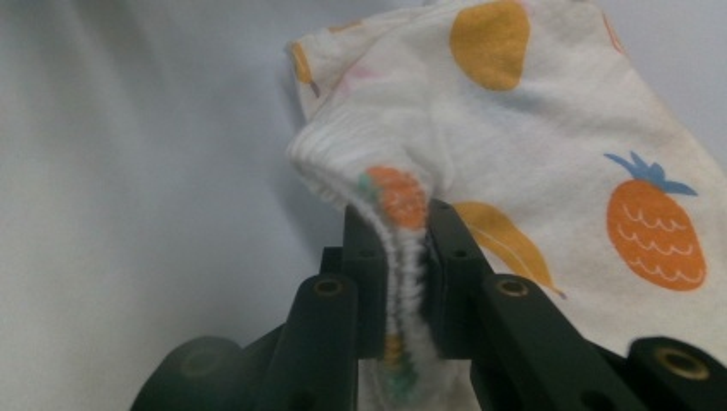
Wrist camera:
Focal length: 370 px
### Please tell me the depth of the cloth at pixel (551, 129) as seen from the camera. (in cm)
10.4 centimetres.

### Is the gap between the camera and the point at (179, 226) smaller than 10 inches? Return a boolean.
True

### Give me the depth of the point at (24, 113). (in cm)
12.3 centimetres.

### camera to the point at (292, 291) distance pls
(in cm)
10.8 centimetres.

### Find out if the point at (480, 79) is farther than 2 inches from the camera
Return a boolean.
True

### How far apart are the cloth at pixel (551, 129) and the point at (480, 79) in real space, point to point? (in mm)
24 millimetres.

